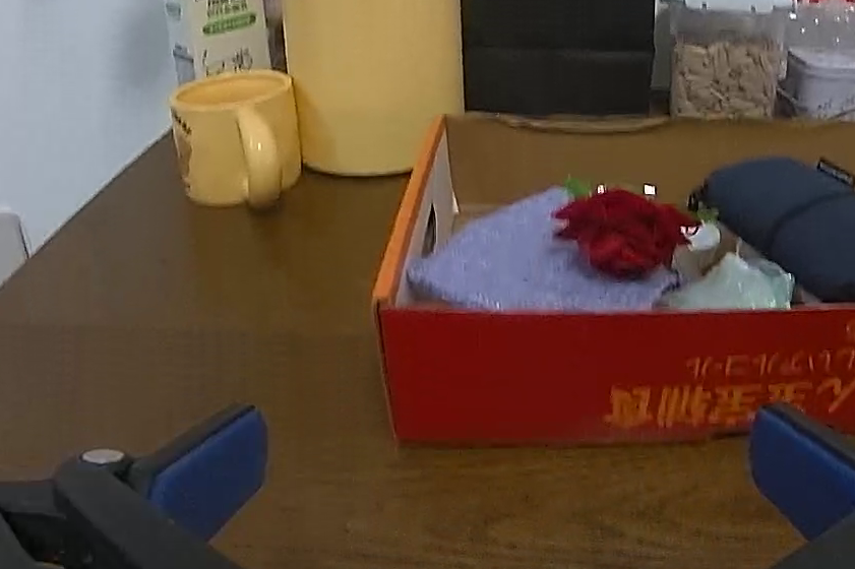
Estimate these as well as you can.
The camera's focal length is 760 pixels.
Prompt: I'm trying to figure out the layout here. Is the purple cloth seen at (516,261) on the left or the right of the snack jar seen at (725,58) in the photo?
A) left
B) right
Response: A

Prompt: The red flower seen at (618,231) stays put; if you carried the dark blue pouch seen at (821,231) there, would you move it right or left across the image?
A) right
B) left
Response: B

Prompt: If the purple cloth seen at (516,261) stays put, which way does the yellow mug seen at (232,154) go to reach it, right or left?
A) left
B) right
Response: B

